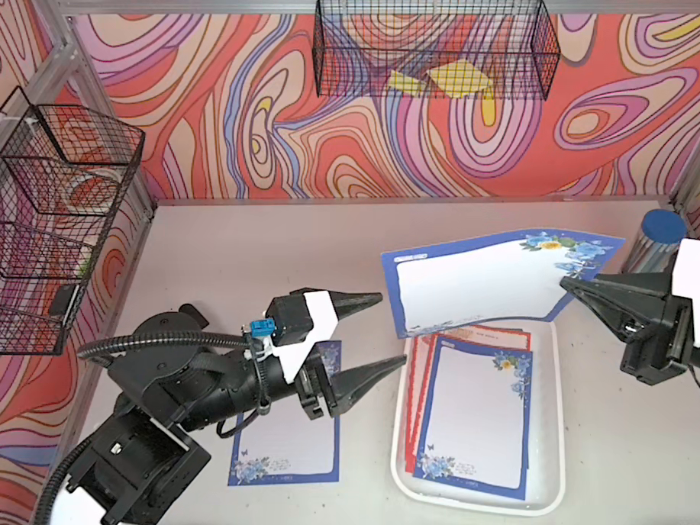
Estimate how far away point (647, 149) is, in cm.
117.9
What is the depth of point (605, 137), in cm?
116.0
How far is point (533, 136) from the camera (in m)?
1.157
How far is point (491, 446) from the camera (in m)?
0.879
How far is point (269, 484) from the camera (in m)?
0.850
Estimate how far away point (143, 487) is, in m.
0.435
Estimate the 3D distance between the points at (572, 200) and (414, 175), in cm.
35.8
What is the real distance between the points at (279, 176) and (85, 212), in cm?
45.0
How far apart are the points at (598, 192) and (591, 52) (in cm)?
36.0
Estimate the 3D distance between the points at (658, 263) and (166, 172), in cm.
99.3
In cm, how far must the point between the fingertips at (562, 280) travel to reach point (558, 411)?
44.5
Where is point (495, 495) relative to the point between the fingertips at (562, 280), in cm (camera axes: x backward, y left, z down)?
-34.8, -0.9, 33.3
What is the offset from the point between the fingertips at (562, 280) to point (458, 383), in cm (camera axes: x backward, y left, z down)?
-46.4, 3.2, 19.5
